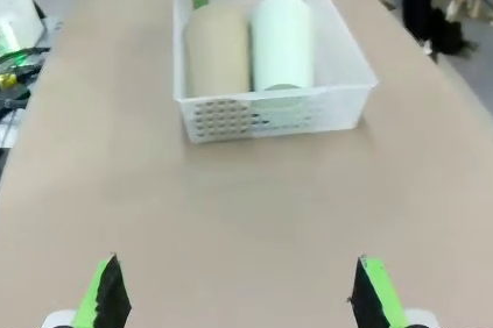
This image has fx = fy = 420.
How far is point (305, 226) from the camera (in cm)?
38.8
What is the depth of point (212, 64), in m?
0.455
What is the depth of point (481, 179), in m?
0.421
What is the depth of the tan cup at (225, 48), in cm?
48.7
